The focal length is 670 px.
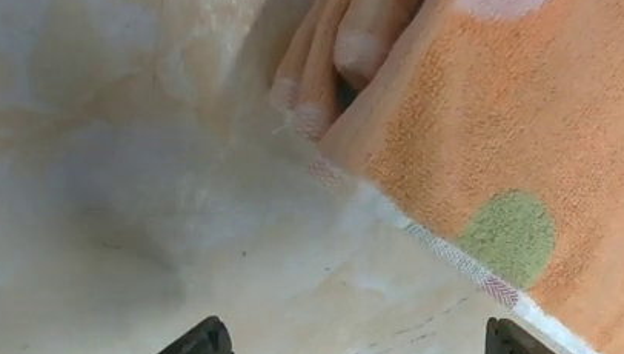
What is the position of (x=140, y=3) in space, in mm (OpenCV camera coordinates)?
(-30, -31, 125)

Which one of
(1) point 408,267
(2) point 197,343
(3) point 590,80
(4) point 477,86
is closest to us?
(2) point 197,343

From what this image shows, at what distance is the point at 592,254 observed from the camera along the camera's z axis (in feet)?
0.654

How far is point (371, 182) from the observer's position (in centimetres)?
14.0

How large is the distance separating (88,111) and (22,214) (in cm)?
2.4

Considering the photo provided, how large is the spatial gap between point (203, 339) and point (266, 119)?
0.049m

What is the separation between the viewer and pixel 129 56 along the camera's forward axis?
12.8 cm

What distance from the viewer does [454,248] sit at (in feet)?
0.554

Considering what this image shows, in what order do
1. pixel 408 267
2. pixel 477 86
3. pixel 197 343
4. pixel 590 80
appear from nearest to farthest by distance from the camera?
pixel 197 343
pixel 477 86
pixel 590 80
pixel 408 267

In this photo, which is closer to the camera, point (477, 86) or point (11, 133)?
point (11, 133)

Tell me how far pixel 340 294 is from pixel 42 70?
0.095 meters

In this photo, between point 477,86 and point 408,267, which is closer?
point 477,86

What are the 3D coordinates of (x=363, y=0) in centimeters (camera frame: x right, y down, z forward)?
(1.0, -3.3, 13.0)

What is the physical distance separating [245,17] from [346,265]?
72 mm

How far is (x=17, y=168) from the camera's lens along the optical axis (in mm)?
128

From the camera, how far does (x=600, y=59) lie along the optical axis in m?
0.163

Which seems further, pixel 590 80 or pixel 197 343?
pixel 590 80

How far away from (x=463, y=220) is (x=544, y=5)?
0.175 ft

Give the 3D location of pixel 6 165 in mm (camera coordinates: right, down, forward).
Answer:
(-56, -2, 126)

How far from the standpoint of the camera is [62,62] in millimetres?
124

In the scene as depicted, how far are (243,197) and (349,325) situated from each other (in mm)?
58

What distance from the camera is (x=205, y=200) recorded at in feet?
0.487

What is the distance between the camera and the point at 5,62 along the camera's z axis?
0.119 meters
